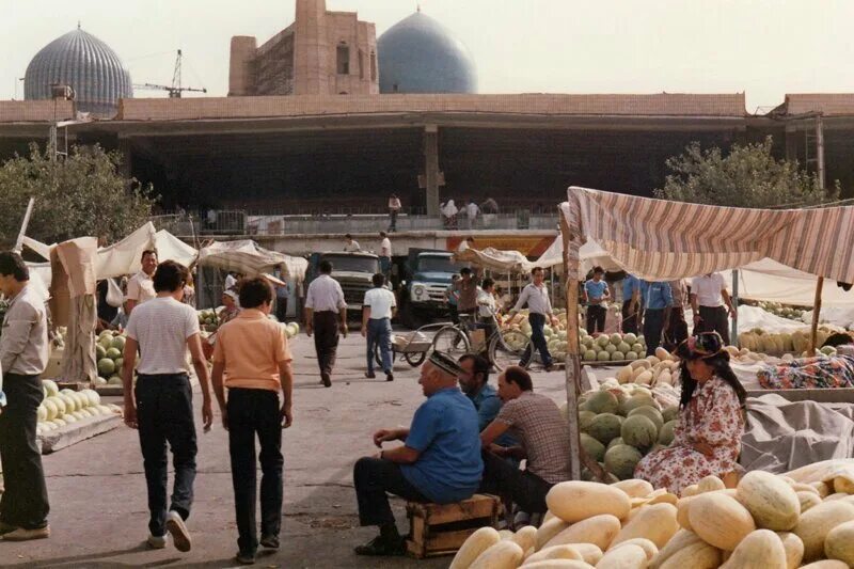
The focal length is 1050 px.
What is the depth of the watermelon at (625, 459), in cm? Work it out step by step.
Opposite edges: (604, 453), (636, 467)
Actual span ≈ 25.9 cm
Span in the image = √((636 − 604)² + (467 − 453)²) = 35 px
Depth = focal length × actual span / span in the image = 1050 × 25.9 / 35 = 777.0 cm
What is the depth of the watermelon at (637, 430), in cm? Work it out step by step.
Opposite edges: (620, 432), (658, 432)
Actual span ≈ 30.0 cm
Span in the image = 658 − 620 = 38 px
Depth = focal length × actual span / span in the image = 1050 × 30.0 / 38 = 828.9 cm
